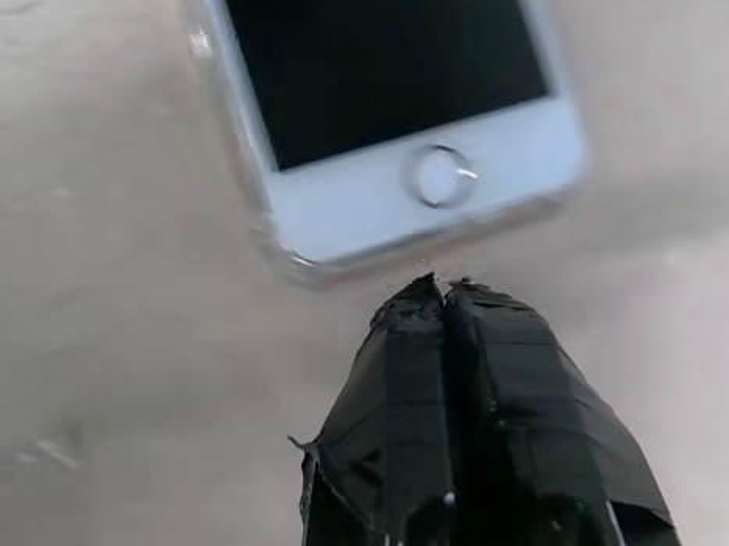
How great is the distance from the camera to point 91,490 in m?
0.108

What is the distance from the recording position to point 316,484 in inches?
2.43

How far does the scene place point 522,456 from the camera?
5.9cm

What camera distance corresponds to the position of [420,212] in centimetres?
11.0

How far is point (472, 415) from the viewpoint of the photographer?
0.219 feet

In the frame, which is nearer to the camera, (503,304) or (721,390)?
(503,304)

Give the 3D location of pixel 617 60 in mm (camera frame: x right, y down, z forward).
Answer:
(54, -45, 128)

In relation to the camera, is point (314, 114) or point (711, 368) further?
point (711, 368)

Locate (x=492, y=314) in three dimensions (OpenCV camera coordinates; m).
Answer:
(0.017, 0.005, 0.081)

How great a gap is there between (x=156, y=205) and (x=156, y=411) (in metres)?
0.036

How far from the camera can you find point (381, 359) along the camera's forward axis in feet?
0.237

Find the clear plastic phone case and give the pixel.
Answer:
(234, 136)

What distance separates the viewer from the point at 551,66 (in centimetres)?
11.9

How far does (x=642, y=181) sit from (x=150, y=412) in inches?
4.27

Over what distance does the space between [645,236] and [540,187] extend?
30 mm

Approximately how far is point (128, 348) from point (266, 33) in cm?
6.0

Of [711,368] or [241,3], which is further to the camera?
[711,368]

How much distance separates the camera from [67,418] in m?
0.108
